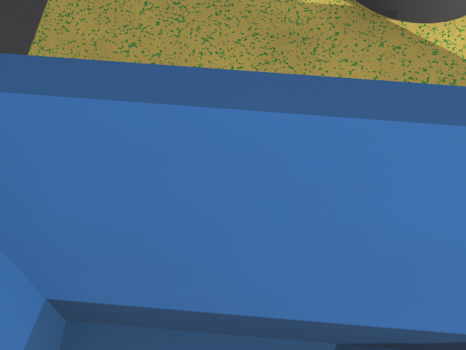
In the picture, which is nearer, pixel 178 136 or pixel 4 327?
pixel 178 136

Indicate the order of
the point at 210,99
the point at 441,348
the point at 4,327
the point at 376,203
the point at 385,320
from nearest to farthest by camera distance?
the point at 210,99 < the point at 376,203 < the point at 4,327 < the point at 385,320 < the point at 441,348

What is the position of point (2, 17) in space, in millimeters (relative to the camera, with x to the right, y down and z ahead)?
(-684, -466, 1698)

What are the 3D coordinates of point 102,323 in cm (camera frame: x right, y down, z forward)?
(-7.4, 8.4, 32.5)

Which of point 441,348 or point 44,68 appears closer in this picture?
point 44,68

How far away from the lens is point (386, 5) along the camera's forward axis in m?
0.433

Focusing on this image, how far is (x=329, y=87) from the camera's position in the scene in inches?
5.39

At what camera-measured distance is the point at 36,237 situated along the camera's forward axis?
0.707ft

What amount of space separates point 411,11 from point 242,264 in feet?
0.952

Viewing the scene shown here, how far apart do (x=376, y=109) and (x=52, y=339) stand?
9.34 inches

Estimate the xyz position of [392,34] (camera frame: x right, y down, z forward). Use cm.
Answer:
(12.2, -10.7, 43.7)

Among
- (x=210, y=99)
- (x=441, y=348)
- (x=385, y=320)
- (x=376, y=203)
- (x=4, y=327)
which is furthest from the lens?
(x=441, y=348)

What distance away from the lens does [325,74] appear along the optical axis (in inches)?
16.46

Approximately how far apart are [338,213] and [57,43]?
1.054ft

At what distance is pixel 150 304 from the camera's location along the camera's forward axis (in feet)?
0.927

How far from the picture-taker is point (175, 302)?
10.89 inches

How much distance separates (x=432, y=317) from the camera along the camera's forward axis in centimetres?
26.3

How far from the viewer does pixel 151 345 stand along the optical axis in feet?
1.049

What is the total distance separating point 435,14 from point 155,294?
30.5cm

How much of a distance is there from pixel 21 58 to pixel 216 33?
309 mm

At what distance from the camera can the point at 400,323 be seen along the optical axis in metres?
0.276

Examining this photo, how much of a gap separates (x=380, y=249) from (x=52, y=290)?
0.527ft
